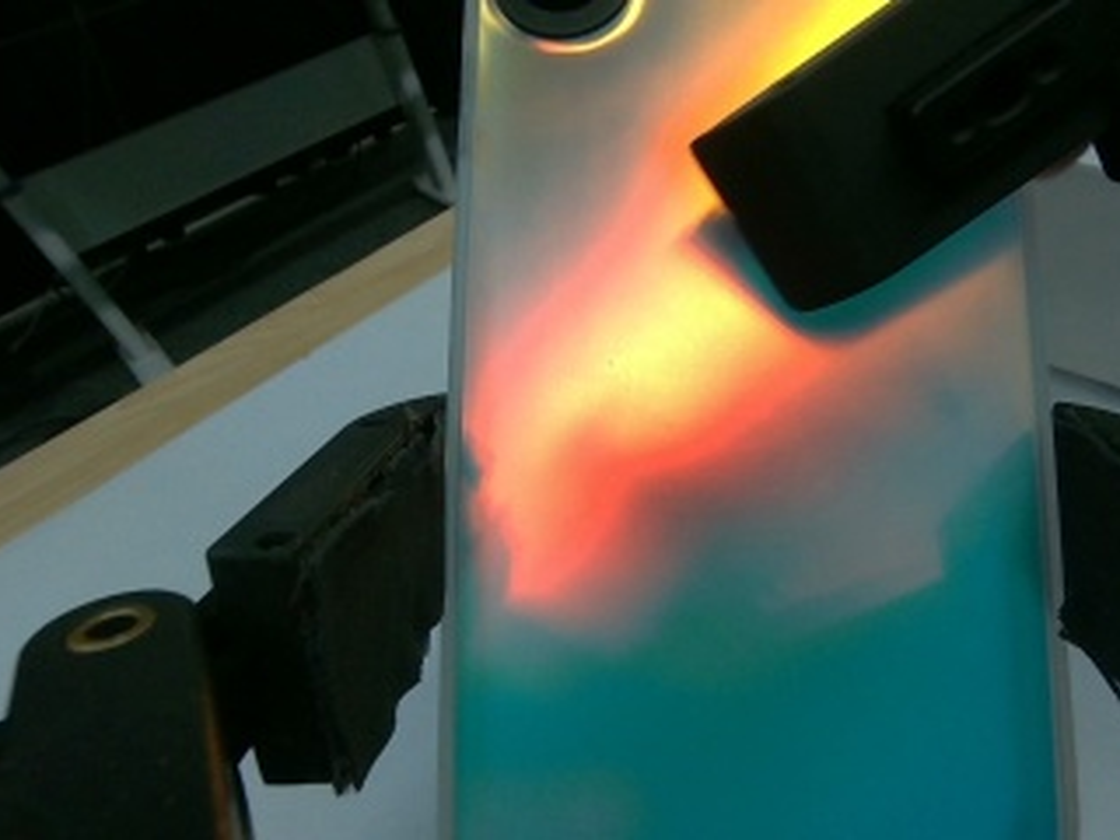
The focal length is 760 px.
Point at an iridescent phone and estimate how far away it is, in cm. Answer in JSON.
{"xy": [750, 656], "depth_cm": 8.1}
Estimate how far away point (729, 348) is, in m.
0.084
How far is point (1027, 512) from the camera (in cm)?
8.4
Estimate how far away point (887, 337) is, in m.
0.084
